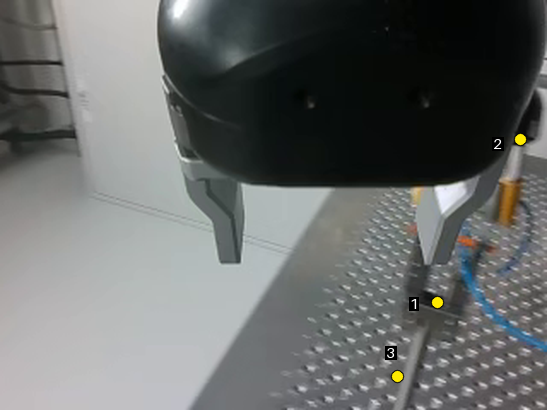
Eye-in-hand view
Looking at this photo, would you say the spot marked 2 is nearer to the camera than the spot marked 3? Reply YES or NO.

YES

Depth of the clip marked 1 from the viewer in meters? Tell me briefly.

Maybe 0.266 m.

